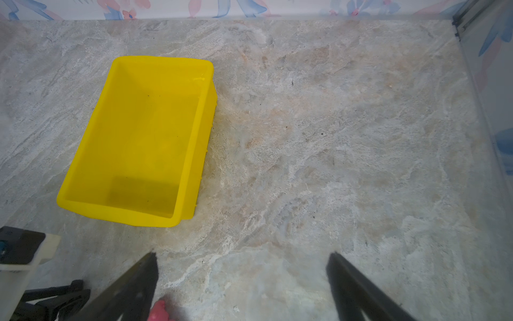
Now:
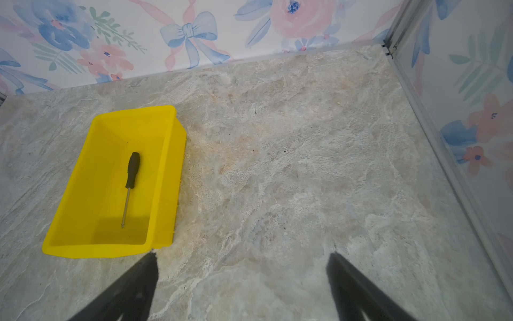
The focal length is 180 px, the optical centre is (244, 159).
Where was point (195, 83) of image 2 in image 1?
[223, 37]
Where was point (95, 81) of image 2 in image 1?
[104, 16]
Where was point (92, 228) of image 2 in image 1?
[104, 187]
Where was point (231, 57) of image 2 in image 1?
[267, 10]
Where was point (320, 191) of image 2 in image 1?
[357, 183]
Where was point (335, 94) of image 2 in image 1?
[387, 75]
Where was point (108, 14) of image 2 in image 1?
out of view
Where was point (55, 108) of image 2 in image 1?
[57, 43]
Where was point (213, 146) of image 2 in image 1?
[241, 116]
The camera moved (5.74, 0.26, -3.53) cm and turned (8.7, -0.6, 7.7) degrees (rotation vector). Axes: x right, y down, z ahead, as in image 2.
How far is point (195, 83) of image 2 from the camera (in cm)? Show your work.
In image 1: (223, 37)
Lens distortion: small, but non-square pixels can throw off triangulation
Estimated depth ≈ 47.5 cm
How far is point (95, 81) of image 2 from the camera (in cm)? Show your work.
In image 1: (104, 16)
Lens distortion: small, but non-square pixels can throw off triangulation
Estimated depth ≈ 56.1 cm
